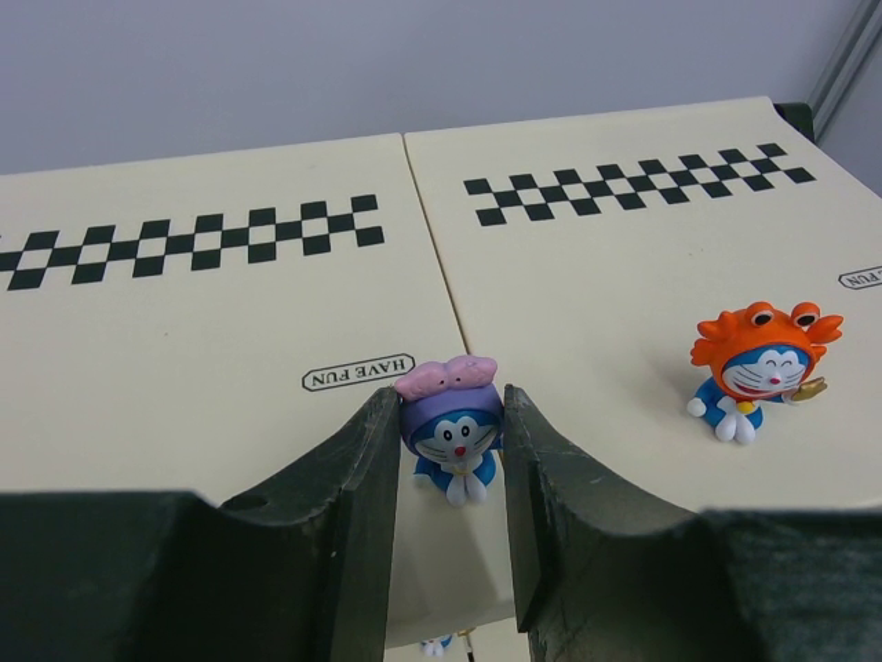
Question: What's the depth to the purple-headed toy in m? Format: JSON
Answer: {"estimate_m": 0.132}

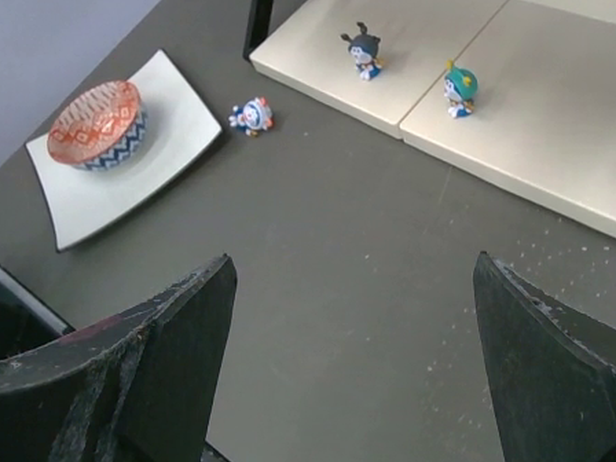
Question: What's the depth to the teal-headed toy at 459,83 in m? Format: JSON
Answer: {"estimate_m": 0.452}

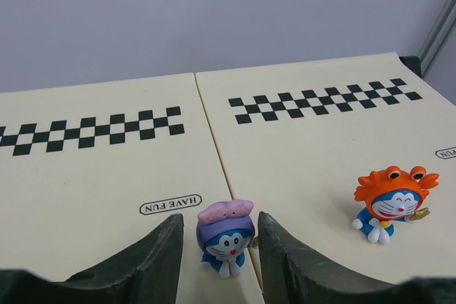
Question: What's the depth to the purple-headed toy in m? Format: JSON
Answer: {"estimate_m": 0.137}

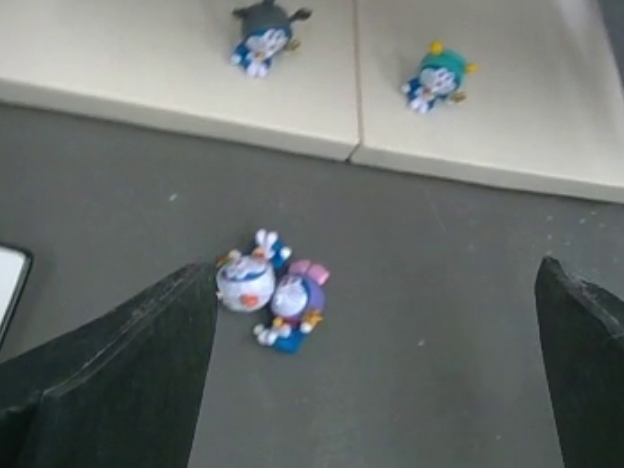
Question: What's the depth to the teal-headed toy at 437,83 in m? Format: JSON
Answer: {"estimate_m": 0.437}

